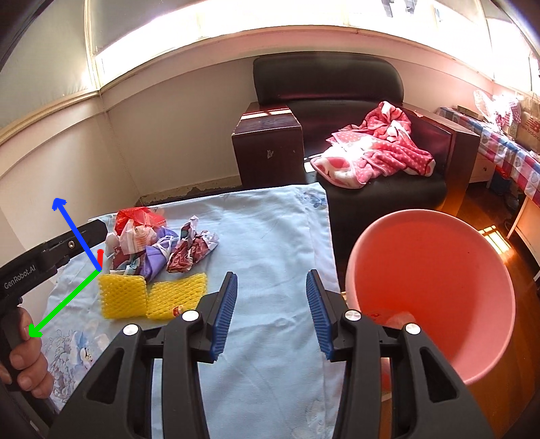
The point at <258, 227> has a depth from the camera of 30.8 centimeters.
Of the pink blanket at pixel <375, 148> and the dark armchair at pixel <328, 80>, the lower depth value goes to the pink blanket.
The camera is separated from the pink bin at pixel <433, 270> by 23.2 centimeters.
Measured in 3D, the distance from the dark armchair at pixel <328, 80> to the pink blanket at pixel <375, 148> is 47.3 centimeters.
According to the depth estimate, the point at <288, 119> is 56.3 centimeters from the camera.
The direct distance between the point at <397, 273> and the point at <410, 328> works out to 22.8 centimeters.
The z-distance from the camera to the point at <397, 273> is 24.8 centimeters.
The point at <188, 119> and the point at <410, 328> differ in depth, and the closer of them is the point at <410, 328>.
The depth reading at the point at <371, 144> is 65.9 centimeters.
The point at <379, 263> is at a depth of 23.3 centimeters.
